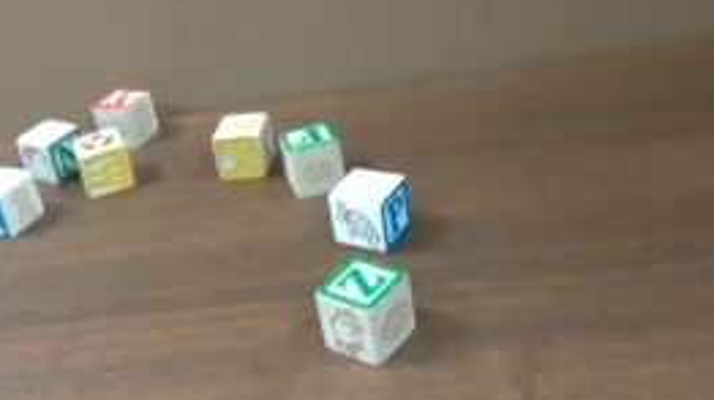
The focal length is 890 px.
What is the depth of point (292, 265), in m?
0.45
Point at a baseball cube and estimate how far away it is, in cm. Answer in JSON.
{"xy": [363, 295], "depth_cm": 37.0}
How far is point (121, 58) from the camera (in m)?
0.63
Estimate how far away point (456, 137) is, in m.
0.55
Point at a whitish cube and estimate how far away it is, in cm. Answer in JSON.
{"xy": [369, 194], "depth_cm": 44.3}
